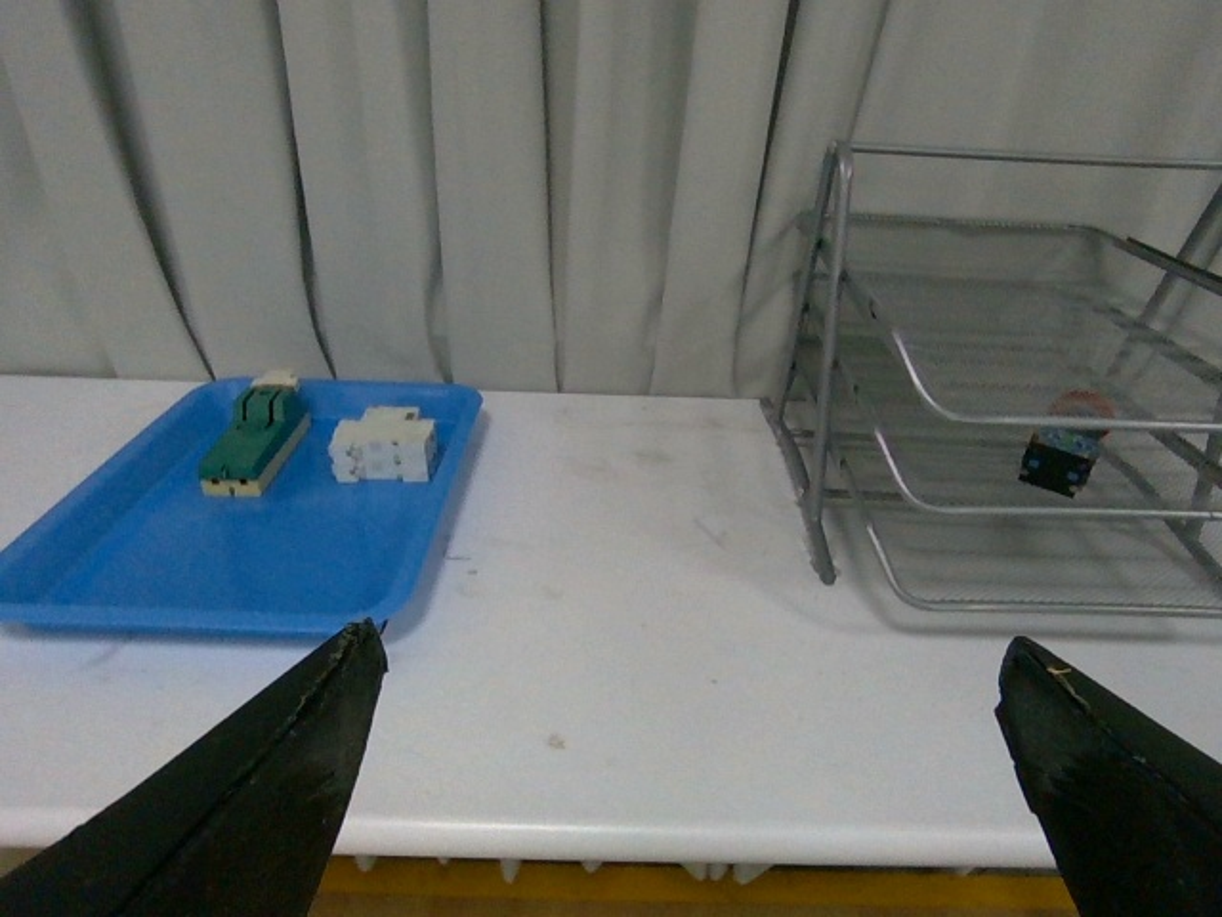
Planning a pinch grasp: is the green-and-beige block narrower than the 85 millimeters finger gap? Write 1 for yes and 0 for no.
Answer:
1
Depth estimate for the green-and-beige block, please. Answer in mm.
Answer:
~609 millimeters
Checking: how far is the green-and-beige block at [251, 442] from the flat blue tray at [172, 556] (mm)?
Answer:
~116 millimeters
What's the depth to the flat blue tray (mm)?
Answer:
~531 millimeters
